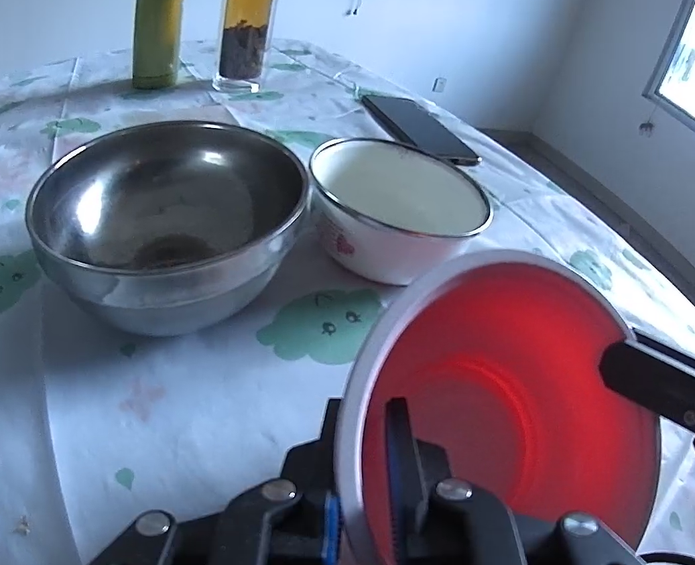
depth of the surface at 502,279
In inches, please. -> 4.8 inches
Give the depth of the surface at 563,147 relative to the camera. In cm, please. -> 286.7 centimetres
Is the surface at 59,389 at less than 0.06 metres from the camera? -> no
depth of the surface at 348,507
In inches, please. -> 3.0 inches
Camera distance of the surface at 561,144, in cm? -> 288.0 centimetres
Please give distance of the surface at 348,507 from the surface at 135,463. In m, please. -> 0.096 metres
